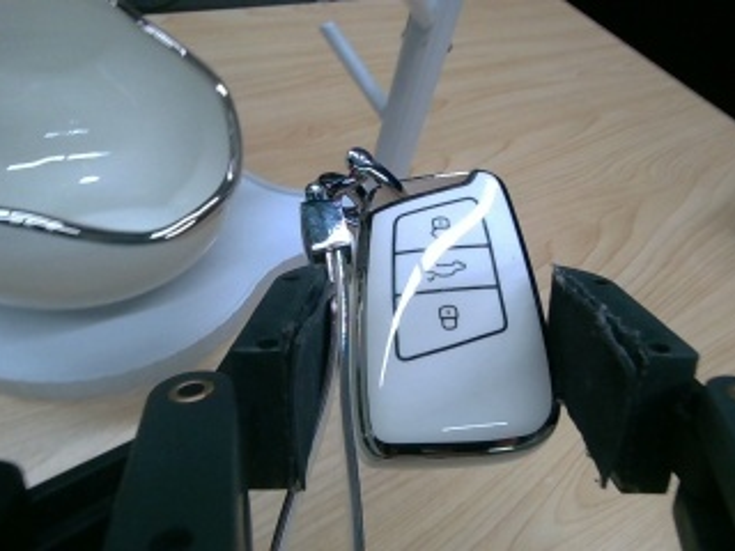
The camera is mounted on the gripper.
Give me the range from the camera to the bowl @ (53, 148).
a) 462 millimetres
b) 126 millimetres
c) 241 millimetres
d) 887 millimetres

c

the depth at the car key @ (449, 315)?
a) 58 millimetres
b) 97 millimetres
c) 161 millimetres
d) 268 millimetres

b

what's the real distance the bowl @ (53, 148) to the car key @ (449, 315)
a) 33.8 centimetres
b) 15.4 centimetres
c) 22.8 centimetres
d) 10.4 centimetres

c

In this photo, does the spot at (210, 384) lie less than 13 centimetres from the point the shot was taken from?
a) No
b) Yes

b

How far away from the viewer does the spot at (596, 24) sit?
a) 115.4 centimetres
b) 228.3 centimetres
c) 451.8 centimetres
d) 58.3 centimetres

d

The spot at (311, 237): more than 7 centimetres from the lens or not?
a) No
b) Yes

b

